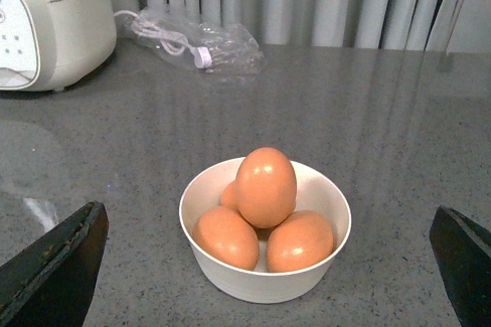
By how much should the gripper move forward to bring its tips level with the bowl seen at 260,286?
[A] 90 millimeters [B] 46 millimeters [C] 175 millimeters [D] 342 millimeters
A

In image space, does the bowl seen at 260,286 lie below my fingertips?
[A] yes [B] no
A

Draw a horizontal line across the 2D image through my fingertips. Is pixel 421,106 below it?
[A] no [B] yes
A

